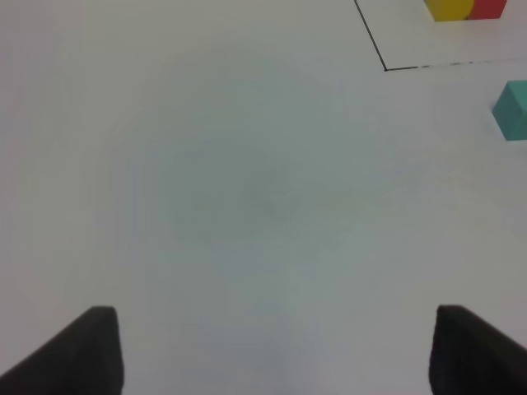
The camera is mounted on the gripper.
Are my finger tips less than 24 centimetres off from the teal cube?
Answer:
Nope
